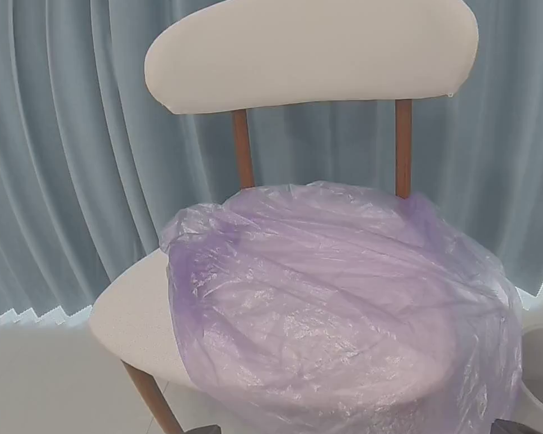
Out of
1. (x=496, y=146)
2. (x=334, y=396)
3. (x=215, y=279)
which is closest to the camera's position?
(x=334, y=396)

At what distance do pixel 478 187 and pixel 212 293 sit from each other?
723mm

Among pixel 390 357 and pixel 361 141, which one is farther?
pixel 361 141

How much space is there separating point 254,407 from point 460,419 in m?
0.163

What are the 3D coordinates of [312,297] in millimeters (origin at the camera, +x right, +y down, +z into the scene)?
(33, 67, 234)

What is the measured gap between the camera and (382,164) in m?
0.604

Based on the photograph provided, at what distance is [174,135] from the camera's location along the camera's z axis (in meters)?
0.742

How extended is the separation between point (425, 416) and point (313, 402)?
0.284ft

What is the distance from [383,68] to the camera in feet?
1.257

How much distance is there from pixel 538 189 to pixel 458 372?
763 mm

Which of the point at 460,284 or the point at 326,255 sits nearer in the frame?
the point at 460,284

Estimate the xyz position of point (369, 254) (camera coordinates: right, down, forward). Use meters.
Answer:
(0.099, 0.036, 0.285)

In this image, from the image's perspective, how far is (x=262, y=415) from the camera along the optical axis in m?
0.180

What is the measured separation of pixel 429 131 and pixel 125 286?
655 millimetres

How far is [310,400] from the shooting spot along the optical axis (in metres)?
0.172

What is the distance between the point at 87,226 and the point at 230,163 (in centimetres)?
49.6

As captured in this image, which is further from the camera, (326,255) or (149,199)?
(149,199)

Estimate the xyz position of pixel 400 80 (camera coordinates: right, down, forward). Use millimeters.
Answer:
(172, -205, 383)

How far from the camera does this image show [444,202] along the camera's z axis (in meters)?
0.623

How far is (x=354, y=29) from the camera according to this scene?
37.0 cm

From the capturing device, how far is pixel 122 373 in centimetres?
75.3

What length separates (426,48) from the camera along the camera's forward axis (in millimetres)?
337

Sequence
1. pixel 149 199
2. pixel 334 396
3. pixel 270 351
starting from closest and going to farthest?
pixel 334 396 → pixel 270 351 → pixel 149 199
